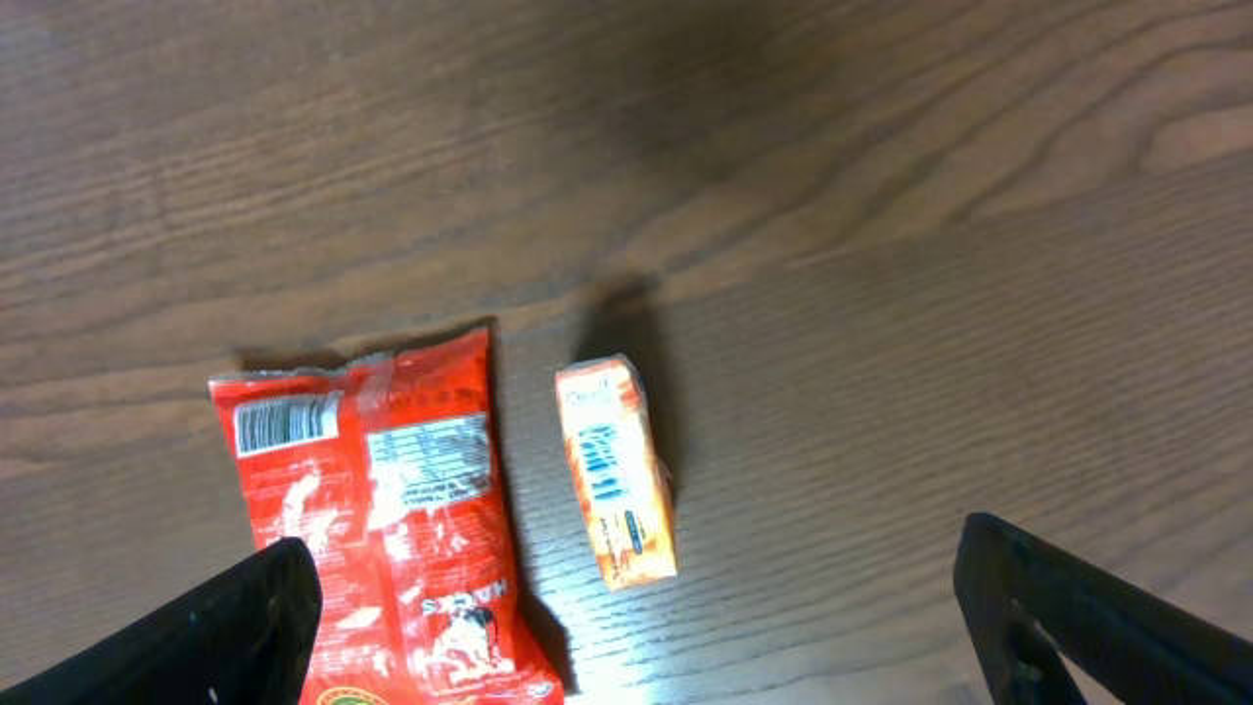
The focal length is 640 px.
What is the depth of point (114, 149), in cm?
26.6
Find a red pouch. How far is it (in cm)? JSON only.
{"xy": [359, 439], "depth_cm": 23.2}
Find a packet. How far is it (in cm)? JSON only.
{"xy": [611, 457], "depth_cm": 20.8}
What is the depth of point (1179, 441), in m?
0.253
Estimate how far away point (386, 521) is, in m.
0.234
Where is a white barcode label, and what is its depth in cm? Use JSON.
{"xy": [284, 422], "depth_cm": 23.5}
